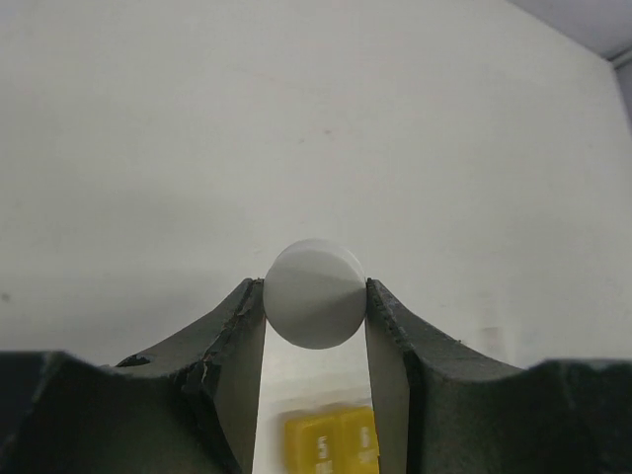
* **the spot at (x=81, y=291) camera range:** 20.5 centimeters
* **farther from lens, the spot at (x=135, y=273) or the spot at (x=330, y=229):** The spot at (x=330, y=229)
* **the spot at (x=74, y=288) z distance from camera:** 20.4 centimeters
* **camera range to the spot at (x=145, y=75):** 25.5 centimeters
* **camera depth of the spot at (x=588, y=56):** 65.7 centimeters
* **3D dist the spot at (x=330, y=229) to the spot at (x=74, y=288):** 17.0 centimeters
